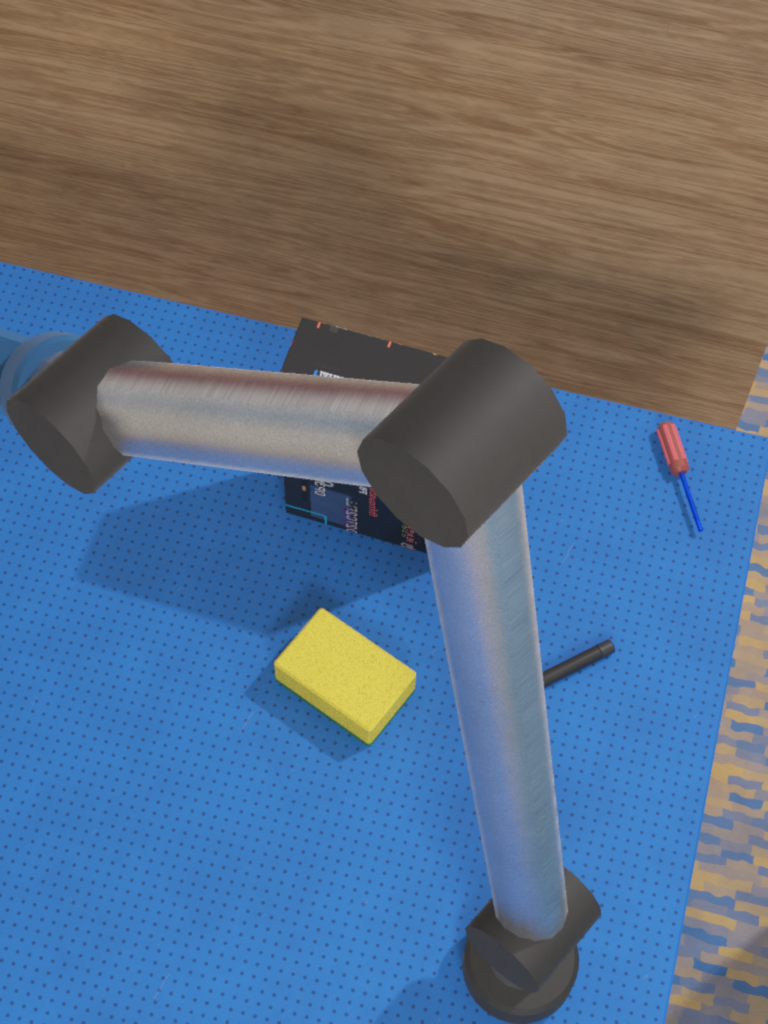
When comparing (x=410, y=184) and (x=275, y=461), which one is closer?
(x=275, y=461)

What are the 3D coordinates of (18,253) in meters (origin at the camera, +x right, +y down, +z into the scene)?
(-0.468, -0.331, 2.298)

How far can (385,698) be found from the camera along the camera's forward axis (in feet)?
4.758

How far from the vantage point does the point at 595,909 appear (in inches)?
49.69

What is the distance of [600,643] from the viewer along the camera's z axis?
1505mm

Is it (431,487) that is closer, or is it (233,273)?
(431,487)

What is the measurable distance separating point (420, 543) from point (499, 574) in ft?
2.191

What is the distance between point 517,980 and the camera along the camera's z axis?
1268 millimetres

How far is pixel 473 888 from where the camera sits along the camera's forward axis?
141.4 centimetres

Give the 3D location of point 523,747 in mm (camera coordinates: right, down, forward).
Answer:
(79, 133, 1017)

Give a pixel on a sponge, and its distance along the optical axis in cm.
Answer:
[345,677], 145.8 cm

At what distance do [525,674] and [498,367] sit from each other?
0.216m

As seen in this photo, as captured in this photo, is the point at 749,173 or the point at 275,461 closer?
the point at 275,461

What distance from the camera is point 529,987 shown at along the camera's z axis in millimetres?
1259

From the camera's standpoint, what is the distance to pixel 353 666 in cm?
146.3

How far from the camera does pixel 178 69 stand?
6.266 ft

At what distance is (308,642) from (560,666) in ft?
0.691

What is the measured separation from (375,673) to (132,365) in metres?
0.581
